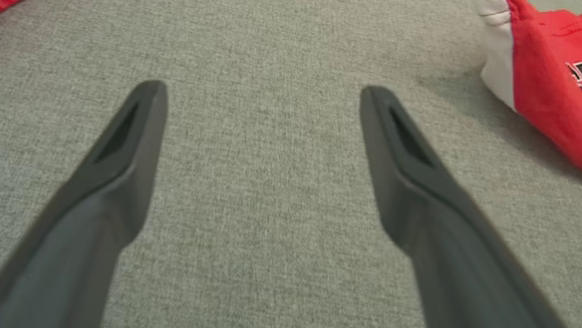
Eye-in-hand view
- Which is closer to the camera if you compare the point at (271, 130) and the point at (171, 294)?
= point at (171, 294)
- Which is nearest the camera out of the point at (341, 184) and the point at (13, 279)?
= point at (13, 279)
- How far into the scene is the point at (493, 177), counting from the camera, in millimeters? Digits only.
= 243
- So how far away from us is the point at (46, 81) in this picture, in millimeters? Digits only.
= 198
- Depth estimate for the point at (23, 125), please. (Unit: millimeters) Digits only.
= 185
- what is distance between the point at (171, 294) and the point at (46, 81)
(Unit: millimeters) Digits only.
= 105
